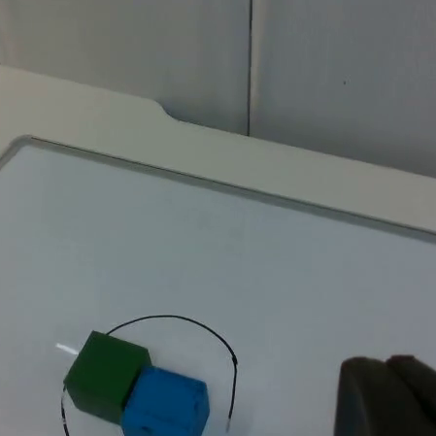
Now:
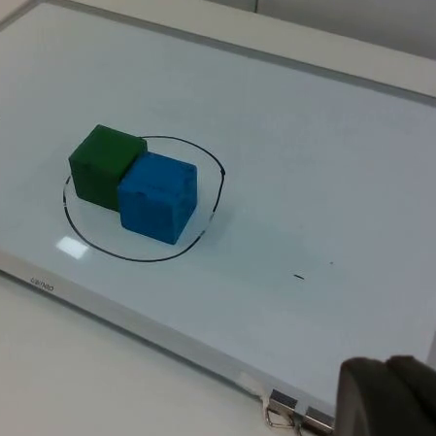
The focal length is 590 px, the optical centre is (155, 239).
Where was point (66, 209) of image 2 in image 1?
[66, 427]
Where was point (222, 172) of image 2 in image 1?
[234, 360]
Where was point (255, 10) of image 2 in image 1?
[247, 132]
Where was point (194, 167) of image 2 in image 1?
[204, 385]
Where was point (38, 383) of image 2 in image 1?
out of view
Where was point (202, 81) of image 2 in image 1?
[200, 236]
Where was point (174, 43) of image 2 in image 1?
[166, 188]
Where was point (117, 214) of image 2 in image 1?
[120, 429]
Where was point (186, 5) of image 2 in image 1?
[175, 137]
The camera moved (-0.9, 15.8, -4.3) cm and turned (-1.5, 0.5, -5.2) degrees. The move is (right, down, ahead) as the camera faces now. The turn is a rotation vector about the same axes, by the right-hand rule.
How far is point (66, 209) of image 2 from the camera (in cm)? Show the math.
Same point in image 1: (66, 427)
Lens distortion: small
Corrected for the turn = (66, 427) rotated by (1.5, -0.5, 5.2) degrees = (46, 401)
Parallax in y = 401 - 209 = 192 px
Pixels from centre = 401 - 239 = 162 px
Depth = (focal length * move down - pixels from centre * move ahead) / parallax = (590 * 15.8 - 162 * (-4.3)) / 192 = (9322 - (-696.6)) / 192 = 10018.6 / 192 = 52.2 cm
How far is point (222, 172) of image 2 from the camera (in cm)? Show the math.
Same point in image 1: (234, 360)
Lens distortion: small
Corrected for the turn = (234, 360) rotated by (1.5, -0.5, 5.2) degrees = (218, 350)
Parallax in y = 350 - 172 = 178 px
Pixels from centre = 350 - 239 = 111 px
Depth = (focal length * move down - pixels from centre * move ahead) / parallax = (590 * 15.8 - 111 * (-4.3)) / 178 = (9322 - (-477.3)) / 178 = 9799.3 / 178 = 55.1 cm
